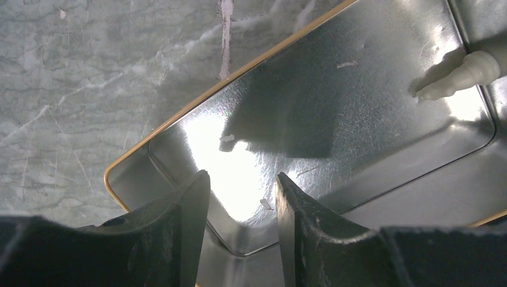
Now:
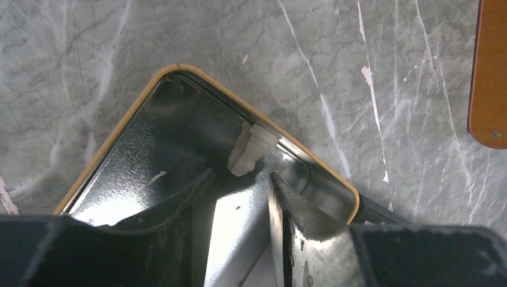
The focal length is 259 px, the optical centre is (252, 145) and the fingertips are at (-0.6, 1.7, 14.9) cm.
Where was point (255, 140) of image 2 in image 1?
[470, 66]
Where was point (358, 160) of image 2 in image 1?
out of view
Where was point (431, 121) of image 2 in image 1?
out of view
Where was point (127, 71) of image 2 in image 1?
out of view
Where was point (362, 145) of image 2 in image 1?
out of view
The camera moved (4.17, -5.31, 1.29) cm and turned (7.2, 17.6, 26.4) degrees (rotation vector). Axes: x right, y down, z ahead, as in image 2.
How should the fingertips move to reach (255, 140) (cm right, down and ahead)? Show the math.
Match in image 1: (470, 66)
Lens distortion: small
With the camera's turn undone = (470, 66) rotated by (-7.2, -17.6, -26.4) degrees = (318, 53)
Parallax in y = 53 − 140 = -87 px
Pixels from centre = 53 − 145 = -92 px
Depth = (focal length × move down − pixels from centre × move ahead) / parallax = (259 × (-5.31) − (-92) × 1.29) / (-87) = (-1375.29 − (-118.68)) / (-87) = -1256.61 / (-87) = 14.4 cm
Right of the camera = (x − centre x) × depth / focal length = (255 − 252) × 14.4 / 259 = 0.2 cm
Down from the camera = (y − centre y) × depth / focal length = (140 − 145) × 14.4 / 259 = -0.3 cm
From the fingertips = (right, down, depth) − fingertips = (0.2, -0.3, 14.4) − (-0.6, 1.7, 14.9) = (0.8, -2.0, -0.5) cm
Between the fingers? maybe
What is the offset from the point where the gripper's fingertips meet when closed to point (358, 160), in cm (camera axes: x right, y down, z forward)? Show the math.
Match in image 1: out of view, so can't triangulate
Depth by eye ≈ 19.0 cm
Right of the camera = (x − centre x) × depth / focal length = (358 − 252) × 19.0 / 259 = 7.8 cm
Down from the camera = (y − centre y) × depth / focal length = (160 − 145) × 19.0 / 259 = 1.1 cm
From the fingertips = (right, down, depth) − fingertips = (7.8, 1.1, 19.0) − (-0.6, 1.7, 14.9) = (8.4, -0.6, 4.1) cm
Between the fingers? no
